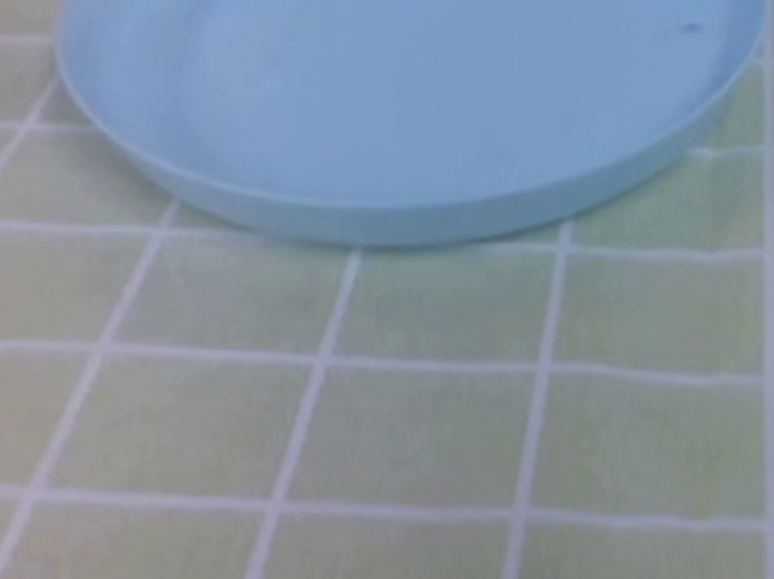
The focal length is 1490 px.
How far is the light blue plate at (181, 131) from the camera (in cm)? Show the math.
True size ~ 18.8 cm
Edge pixels: (60, 40), (757, 40)
Size in the image = 757 - 60 = 697 px
Depth = focal length * true size / size in the image = 1490 * 18.8 / 697 = 40.2 cm
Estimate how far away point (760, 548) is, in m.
0.291
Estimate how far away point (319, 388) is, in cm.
32.6
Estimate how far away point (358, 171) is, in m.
0.382
